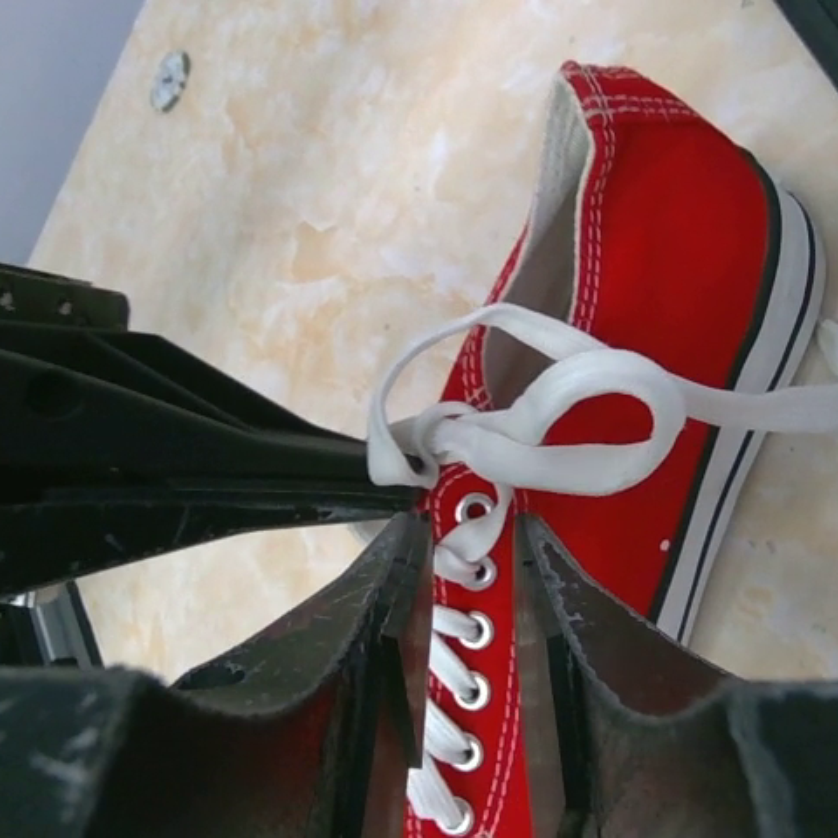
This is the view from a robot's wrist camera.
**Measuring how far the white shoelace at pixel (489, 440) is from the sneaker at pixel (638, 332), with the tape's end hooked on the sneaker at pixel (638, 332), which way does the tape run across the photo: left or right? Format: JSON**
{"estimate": "left"}

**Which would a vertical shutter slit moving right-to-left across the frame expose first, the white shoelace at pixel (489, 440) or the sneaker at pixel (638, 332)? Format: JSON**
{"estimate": "the sneaker"}

